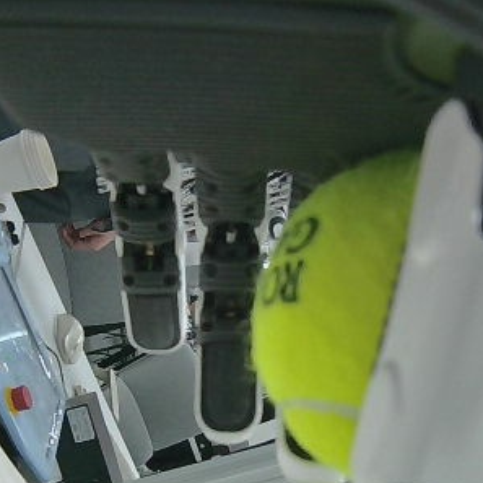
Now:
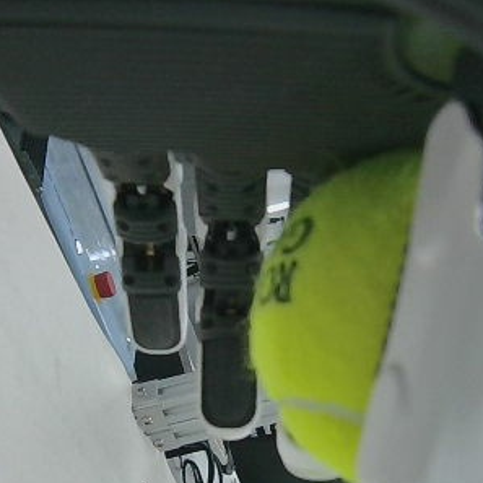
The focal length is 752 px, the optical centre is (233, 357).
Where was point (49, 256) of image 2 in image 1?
out of view
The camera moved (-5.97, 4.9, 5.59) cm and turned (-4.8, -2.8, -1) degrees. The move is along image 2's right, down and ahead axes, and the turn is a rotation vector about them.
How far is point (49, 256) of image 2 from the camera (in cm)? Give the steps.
Same point in image 1: out of view, so can't triangulate
Depth ≈ 53.0 cm
